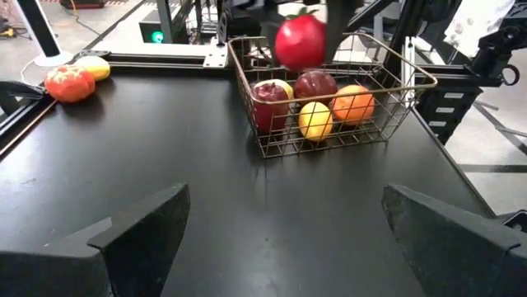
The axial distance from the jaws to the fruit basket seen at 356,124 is 37.9 centimeters.
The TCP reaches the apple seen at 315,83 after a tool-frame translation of 7.9 centimeters right, 0.6 centimeters up and 39.5 centimeters forward.
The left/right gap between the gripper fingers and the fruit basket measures 15.5 centimeters right.
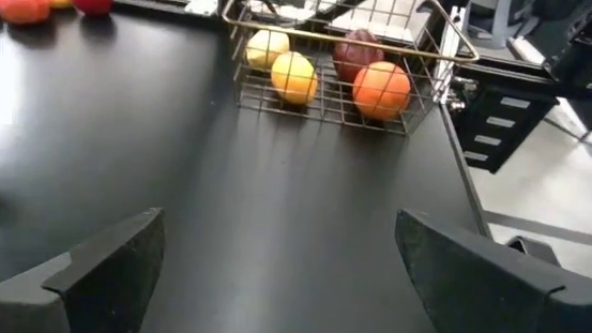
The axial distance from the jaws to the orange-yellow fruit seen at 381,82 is 34.6 centimeters.
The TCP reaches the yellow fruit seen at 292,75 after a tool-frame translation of 3.8 centimeters right, 1.3 centimeters up and 35.8 centimeters forward.
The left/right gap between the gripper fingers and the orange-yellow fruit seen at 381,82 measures 14.8 centimeters right.
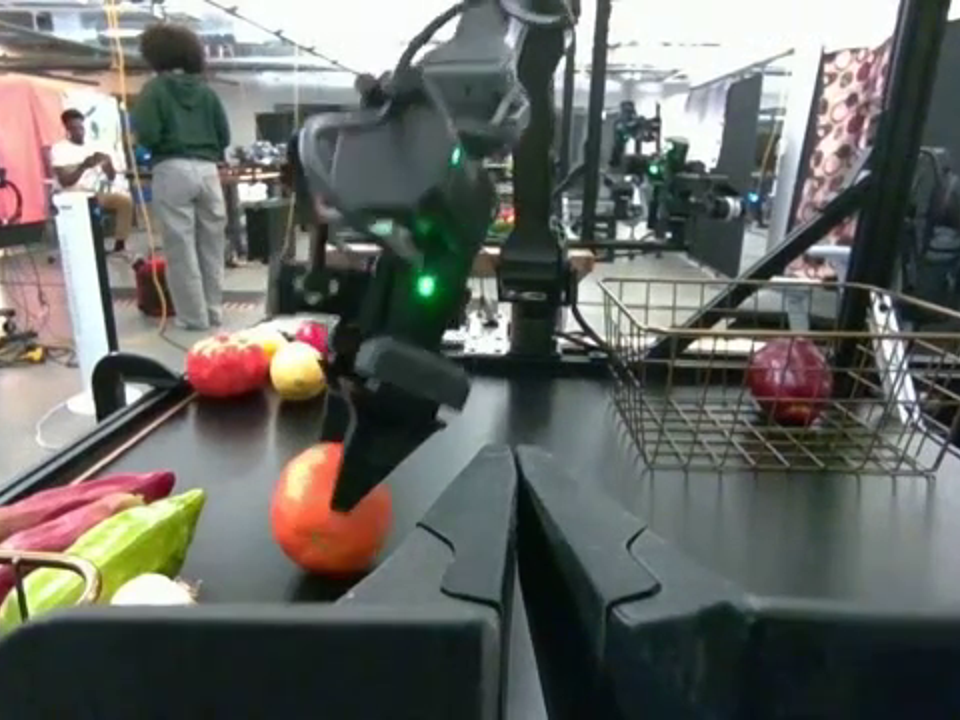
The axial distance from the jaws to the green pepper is 19.5 centimeters.
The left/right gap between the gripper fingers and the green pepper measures 18.7 centimeters left.
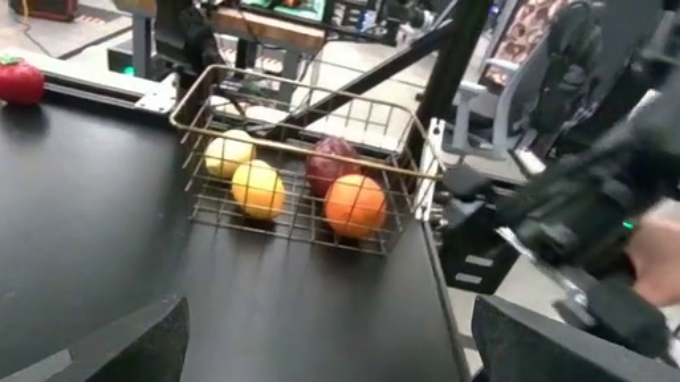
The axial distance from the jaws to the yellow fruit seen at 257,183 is 38.7 centimeters.
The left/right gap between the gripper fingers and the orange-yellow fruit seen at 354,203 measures 5.2 centimeters right.
